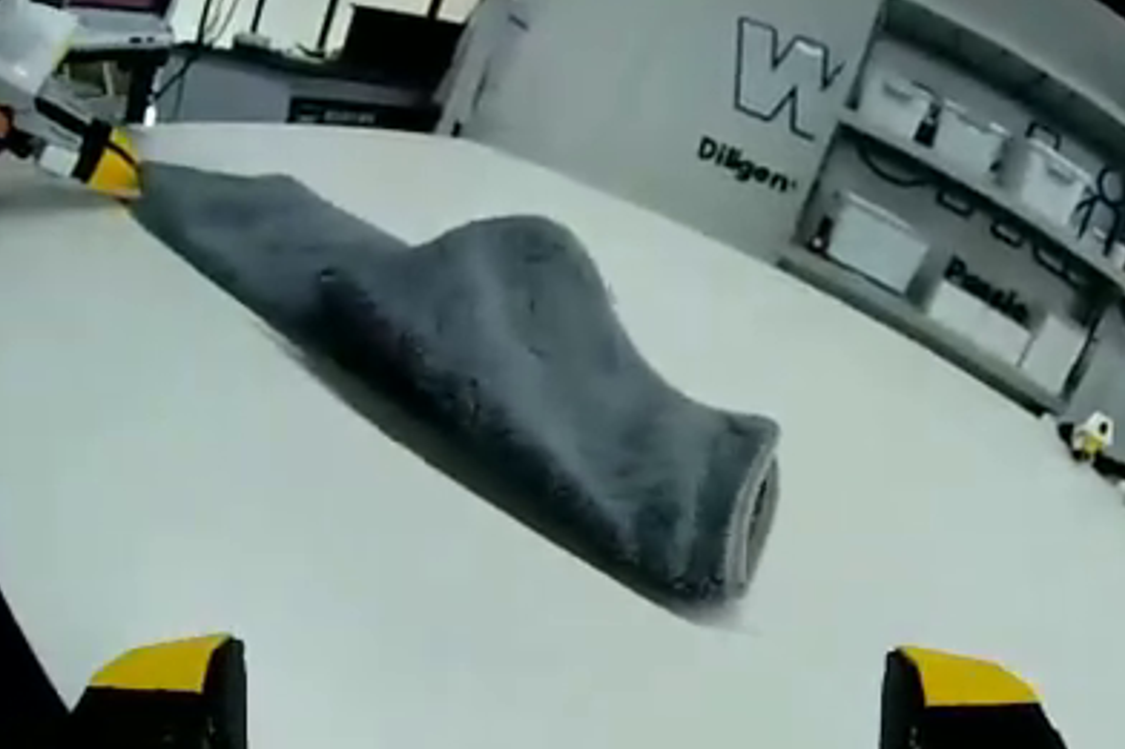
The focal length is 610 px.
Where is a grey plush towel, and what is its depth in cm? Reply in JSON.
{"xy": [489, 328], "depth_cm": 27.2}
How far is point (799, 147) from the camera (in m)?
2.449
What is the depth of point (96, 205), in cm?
37.2
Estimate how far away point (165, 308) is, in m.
0.282
